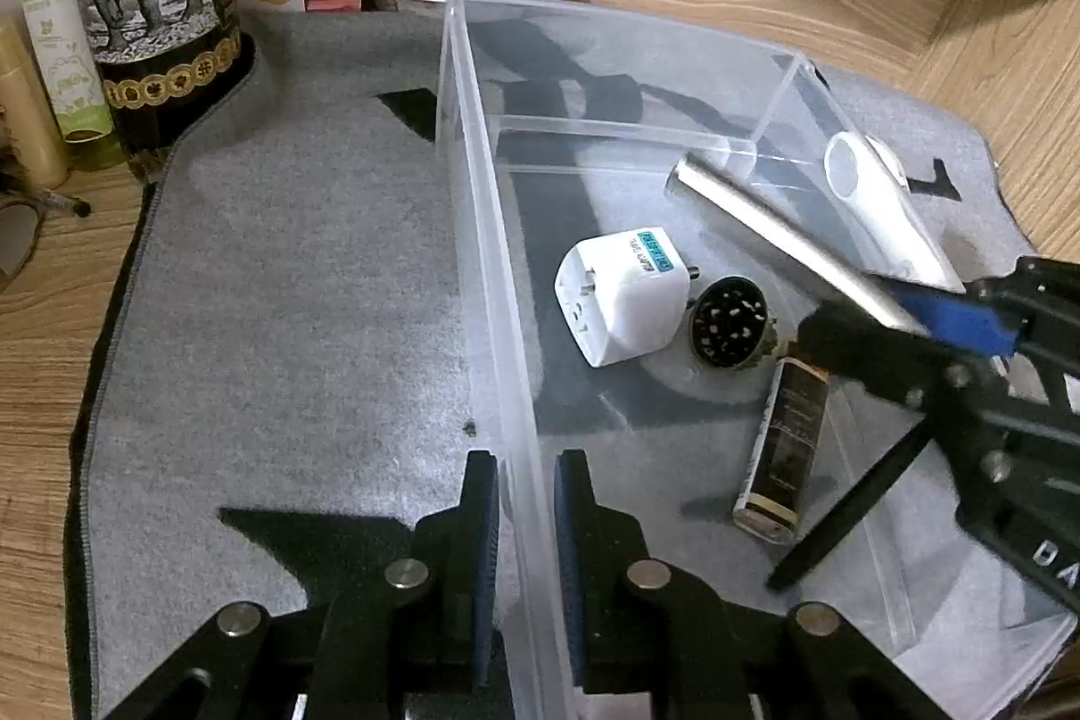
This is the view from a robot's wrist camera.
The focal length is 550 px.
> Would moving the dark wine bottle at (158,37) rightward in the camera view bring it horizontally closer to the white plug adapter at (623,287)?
yes
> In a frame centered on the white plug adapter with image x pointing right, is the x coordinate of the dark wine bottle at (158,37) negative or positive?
negative
